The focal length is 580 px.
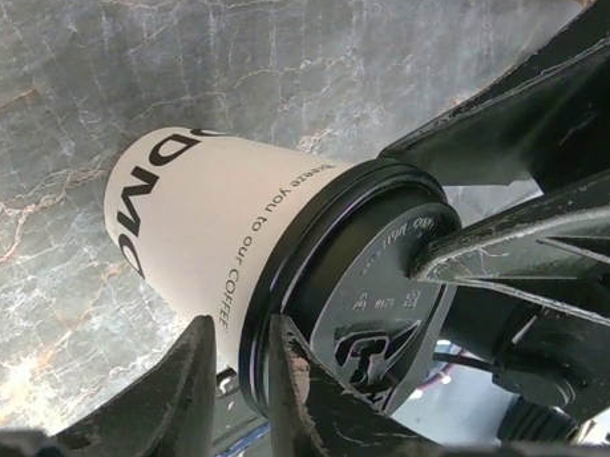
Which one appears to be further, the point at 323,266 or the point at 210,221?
the point at 210,221

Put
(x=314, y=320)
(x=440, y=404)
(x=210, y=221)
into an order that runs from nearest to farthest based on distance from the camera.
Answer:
1. (x=314, y=320)
2. (x=210, y=221)
3. (x=440, y=404)

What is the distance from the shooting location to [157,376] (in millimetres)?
98

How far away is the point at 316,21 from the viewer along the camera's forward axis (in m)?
0.274

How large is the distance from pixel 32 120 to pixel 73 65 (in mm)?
24

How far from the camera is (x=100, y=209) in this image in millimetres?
223

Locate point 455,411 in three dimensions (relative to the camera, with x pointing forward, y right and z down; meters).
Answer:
(0.642, 0.164, 0.202)

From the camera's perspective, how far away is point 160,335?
0.273 m

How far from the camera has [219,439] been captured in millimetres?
340

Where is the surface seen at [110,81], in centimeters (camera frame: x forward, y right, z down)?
(20.8, -7.2, -5.4)

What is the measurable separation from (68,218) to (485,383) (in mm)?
579

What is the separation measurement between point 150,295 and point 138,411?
18.3 cm

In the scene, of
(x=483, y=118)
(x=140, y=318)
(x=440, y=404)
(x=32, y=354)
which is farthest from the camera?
(x=440, y=404)

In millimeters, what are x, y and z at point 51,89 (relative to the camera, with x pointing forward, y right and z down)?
(192, -87, -48)

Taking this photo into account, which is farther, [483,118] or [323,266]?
[483,118]

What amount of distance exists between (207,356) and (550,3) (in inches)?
16.75

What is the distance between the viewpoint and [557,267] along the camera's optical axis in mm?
191

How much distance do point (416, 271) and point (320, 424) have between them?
0.330 ft

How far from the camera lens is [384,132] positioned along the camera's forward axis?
349 millimetres

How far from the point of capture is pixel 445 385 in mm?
590

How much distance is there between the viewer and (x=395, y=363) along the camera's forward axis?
19.0 centimetres

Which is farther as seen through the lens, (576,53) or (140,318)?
(140,318)

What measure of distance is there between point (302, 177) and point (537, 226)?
6.8 centimetres
